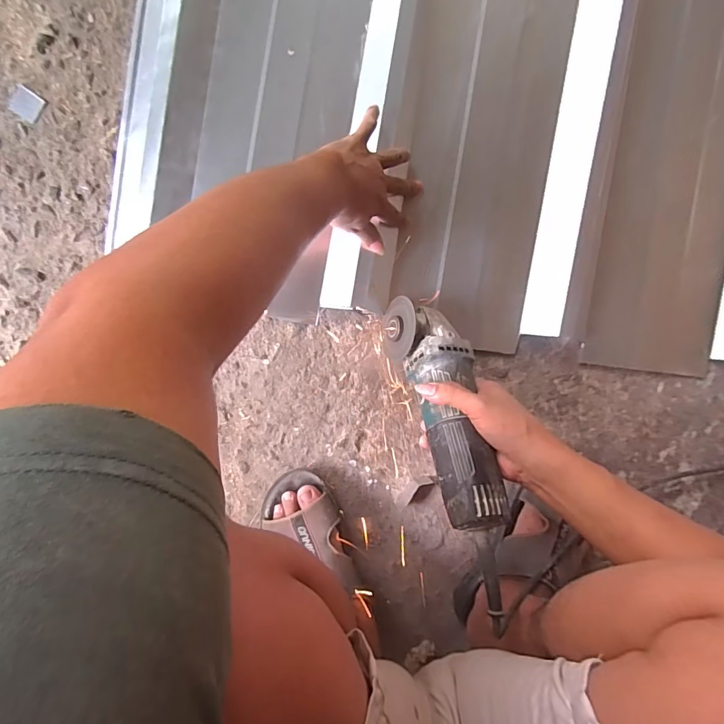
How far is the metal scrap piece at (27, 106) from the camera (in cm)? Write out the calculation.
Edges: (10, 93), (40, 115)
Physical size ≈ 4.3 cm
Size in the image = √((40 - 10)² + (115 - 93)²) = 37 px
Focal length ≈ 420 px
Depth = focal length · physical size / size in the image = 420 · 4.3 / 37 = 48.8 cm
